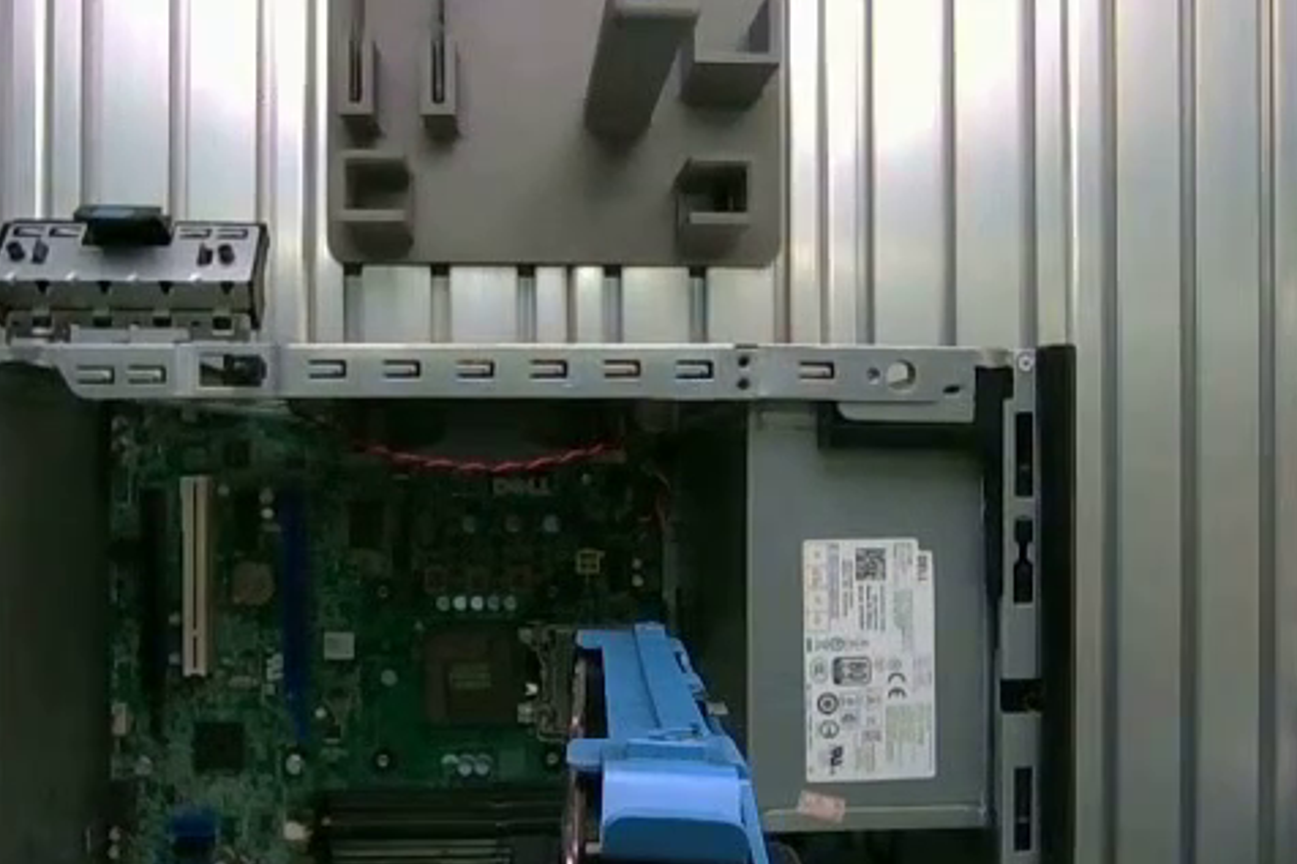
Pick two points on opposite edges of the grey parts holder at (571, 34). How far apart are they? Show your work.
Physical size ≈ 20.1 cm
Edge pixels: (331, 34), (780, 34)
Apparent size = 780 - 331 = 449 px
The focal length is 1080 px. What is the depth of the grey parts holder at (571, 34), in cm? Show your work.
Depth = focal length * physical size / apparent size = 1080 * 20.1 / 449 = 48.3 cm
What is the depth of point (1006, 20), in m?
0.514
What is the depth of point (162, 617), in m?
0.468
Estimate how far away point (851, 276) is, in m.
0.508
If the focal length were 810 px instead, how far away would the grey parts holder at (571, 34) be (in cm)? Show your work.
Depth = focal length * physical size / apparent size = 810 * 20.1 / 449 = 36.3 cm
